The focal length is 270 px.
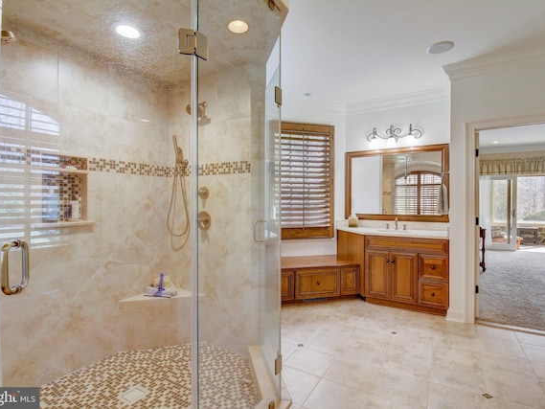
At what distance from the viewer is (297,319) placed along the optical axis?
2864mm

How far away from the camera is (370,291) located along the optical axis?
3276 mm

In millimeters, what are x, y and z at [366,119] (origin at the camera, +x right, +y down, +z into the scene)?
(1350, -1221, 3809)

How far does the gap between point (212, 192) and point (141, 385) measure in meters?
1.42

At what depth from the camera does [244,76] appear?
2.16m

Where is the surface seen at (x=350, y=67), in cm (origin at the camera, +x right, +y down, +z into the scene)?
(83, -145, 282)

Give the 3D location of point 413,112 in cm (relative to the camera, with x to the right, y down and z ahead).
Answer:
(187, -122, 351)

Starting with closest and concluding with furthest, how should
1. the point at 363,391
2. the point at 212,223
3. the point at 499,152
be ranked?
the point at 363,391
the point at 212,223
the point at 499,152

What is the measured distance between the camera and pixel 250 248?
219 cm

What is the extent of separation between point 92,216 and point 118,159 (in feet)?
1.73

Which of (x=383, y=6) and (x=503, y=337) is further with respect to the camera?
(x=503, y=337)

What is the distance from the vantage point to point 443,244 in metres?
2.85

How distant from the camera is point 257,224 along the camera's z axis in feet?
7.20

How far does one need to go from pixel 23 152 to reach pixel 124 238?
36.3 inches

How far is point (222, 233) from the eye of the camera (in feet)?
7.18

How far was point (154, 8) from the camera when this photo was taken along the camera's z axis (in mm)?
1816

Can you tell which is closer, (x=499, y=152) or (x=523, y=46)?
(x=523, y=46)

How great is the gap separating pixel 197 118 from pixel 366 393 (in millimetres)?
2141

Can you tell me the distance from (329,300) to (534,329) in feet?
6.57

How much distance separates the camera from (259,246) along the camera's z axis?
220 centimetres

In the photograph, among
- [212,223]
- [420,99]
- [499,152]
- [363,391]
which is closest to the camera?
[363,391]

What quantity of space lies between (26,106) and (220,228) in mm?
1507

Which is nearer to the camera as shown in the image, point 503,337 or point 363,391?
point 363,391
